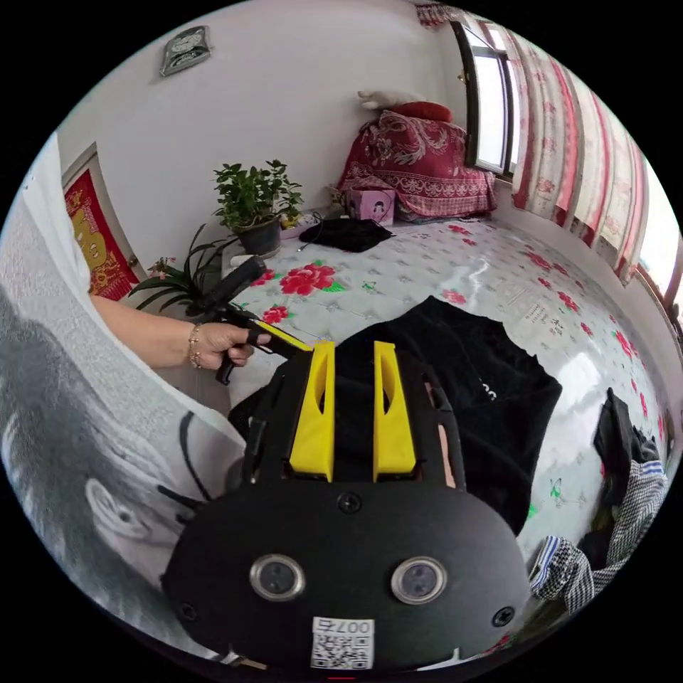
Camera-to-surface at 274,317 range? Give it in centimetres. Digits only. 65.2
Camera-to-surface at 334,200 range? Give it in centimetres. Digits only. 128.1
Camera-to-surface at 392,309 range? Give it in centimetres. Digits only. 63.8
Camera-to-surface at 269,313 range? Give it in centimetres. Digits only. 66.7
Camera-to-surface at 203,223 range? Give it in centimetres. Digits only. 104.4
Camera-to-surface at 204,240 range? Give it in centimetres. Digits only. 111.9
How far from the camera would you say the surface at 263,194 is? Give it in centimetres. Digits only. 77.2
